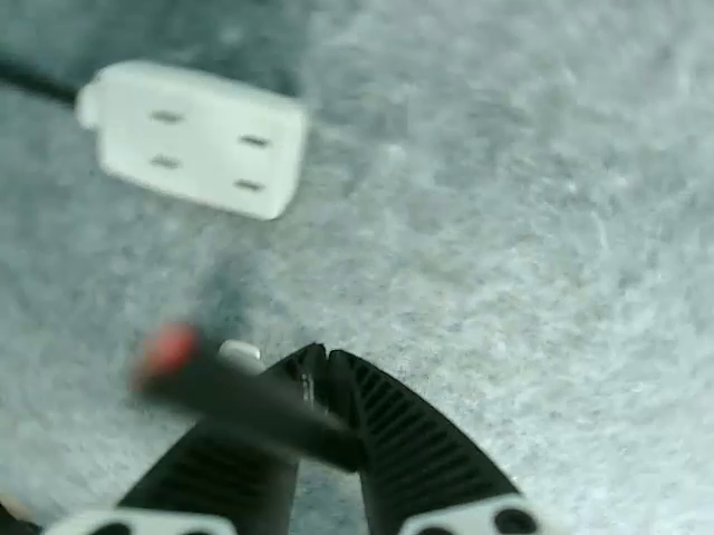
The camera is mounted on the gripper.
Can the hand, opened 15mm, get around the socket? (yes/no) no
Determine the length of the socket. approx. 59mm
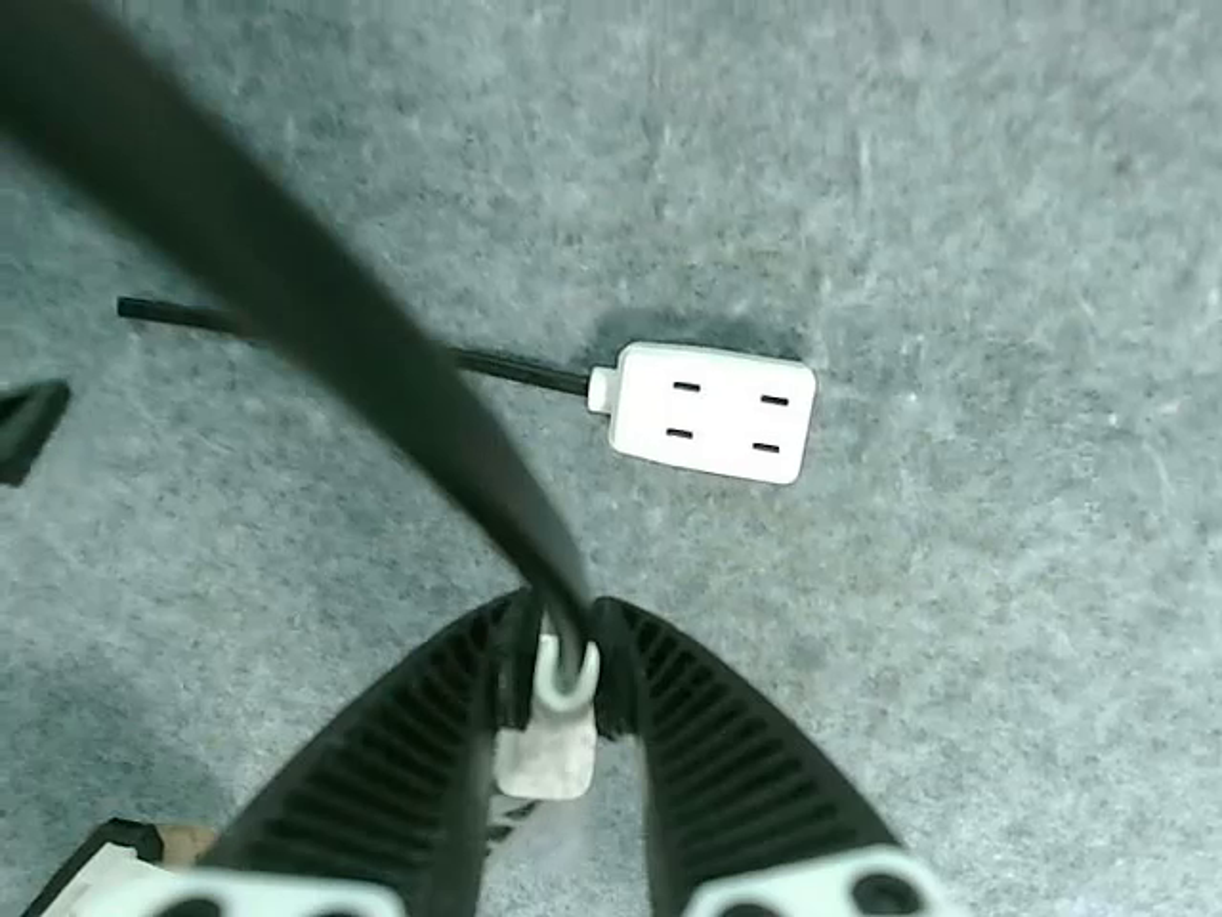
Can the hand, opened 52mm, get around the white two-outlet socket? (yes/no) yes
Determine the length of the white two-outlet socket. approx. 57mm
